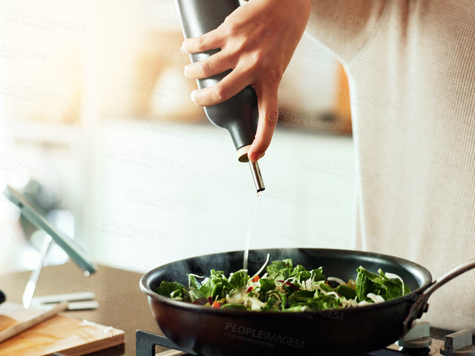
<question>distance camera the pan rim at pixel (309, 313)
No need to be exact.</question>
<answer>63 cm</answer>
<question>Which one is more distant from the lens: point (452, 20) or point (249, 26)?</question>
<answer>Point (452, 20)</answer>
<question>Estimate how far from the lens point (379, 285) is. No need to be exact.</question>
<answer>76 cm</answer>
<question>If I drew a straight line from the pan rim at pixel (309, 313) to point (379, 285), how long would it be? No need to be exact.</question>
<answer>15 cm</answer>
